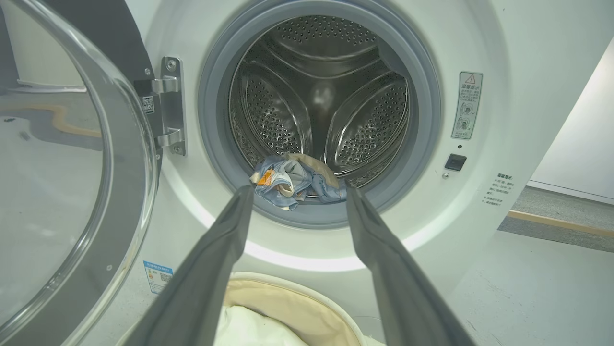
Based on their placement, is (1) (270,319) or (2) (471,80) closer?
(2) (471,80)

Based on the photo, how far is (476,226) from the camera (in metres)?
0.340

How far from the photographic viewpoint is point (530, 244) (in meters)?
1.021

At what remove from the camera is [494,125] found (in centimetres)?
28.7

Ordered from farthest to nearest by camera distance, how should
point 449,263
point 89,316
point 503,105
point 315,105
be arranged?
point 315,105
point 449,263
point 503,105
point 89,316

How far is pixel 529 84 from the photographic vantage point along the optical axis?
254 mm

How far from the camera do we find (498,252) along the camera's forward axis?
3.080ft

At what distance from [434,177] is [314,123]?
1.302ft

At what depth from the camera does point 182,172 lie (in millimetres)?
388

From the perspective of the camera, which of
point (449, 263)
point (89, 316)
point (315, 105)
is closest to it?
point (89, 316)

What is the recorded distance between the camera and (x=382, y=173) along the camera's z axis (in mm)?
378

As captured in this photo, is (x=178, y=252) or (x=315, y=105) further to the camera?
(x=315, y=105)

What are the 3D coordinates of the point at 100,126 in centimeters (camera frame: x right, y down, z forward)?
(-19.8, -3.9, 22.3)

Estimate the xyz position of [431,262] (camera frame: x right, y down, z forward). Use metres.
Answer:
(0.205, 0.154, 0.379)

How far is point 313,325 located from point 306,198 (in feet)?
0.772

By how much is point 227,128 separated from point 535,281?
1161mm

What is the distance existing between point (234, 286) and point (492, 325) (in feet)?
2.375

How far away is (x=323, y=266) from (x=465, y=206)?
0.250 meters

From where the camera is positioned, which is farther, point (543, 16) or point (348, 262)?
point (348, 262)

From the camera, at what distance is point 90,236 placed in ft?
0.827

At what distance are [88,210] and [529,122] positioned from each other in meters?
0.508

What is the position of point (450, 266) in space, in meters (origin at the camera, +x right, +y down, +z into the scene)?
(0.236, 0.162, 0.378)

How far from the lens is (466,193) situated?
328mm
